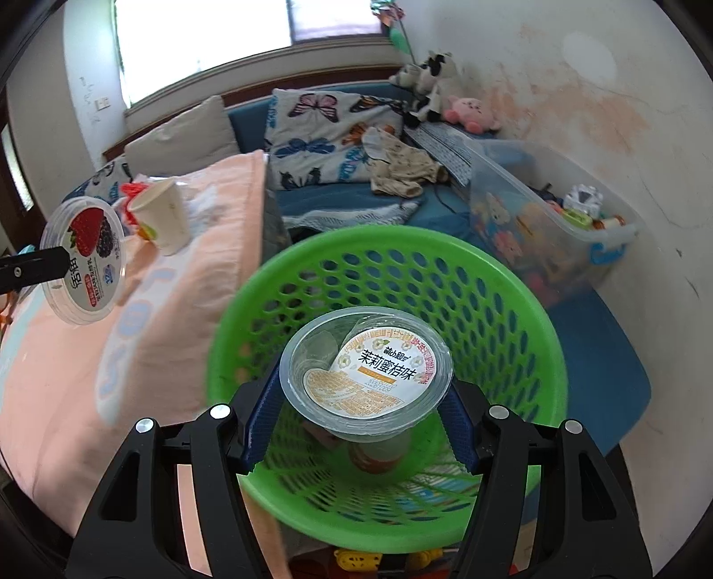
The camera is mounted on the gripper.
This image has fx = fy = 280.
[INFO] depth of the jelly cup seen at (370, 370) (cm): 11
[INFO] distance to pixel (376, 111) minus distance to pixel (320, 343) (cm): 88
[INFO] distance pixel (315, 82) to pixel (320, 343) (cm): 159
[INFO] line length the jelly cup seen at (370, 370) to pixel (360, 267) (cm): 18
